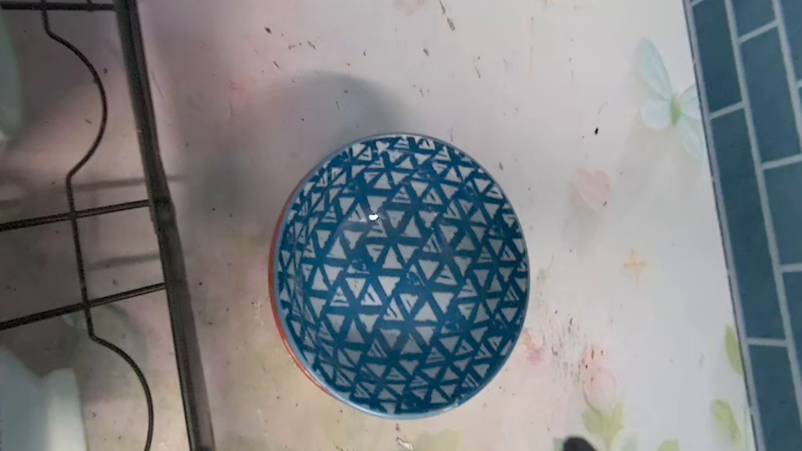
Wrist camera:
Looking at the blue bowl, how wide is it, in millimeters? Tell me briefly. Close to 118 mm.
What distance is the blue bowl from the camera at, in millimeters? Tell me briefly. About 265 mm from the camera.
